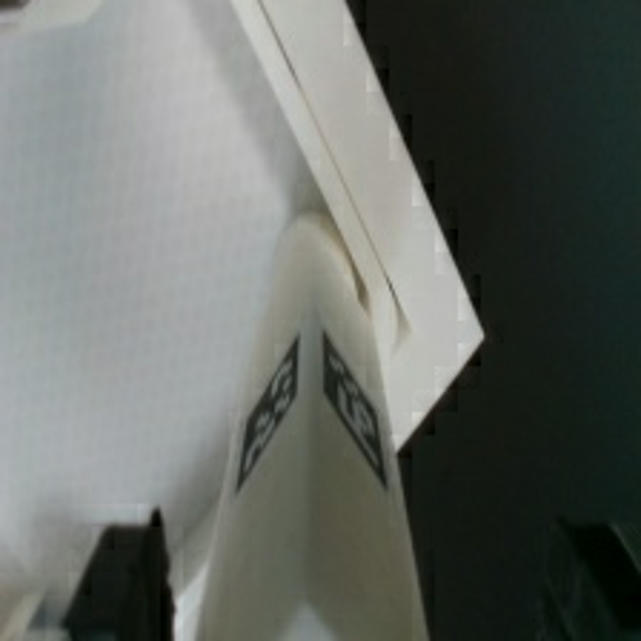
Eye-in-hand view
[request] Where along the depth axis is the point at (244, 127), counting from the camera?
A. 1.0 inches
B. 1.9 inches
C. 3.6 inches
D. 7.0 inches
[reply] D
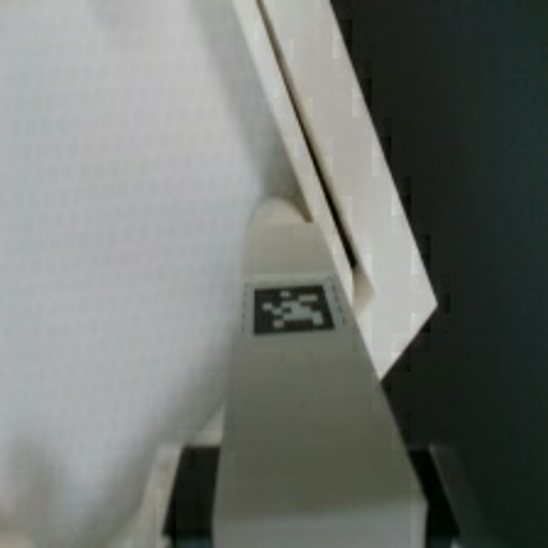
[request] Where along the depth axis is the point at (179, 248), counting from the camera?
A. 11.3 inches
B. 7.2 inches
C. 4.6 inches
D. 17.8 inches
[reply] B
